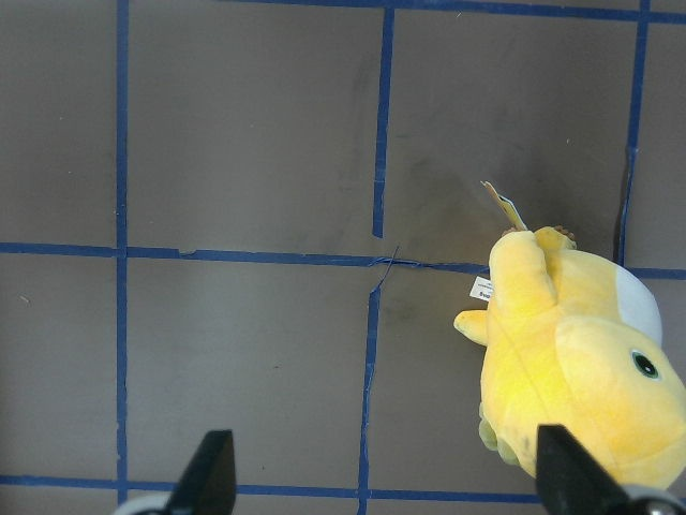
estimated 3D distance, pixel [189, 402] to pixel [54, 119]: 297 millimetres
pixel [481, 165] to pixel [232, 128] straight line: 236 millimetres
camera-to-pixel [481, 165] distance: 467 millimetres
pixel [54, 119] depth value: 462 millimetres
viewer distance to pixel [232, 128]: 463 millimetres
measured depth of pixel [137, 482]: 499 millimetres
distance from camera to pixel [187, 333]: 483 millimetres
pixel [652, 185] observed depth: 470 millimetres
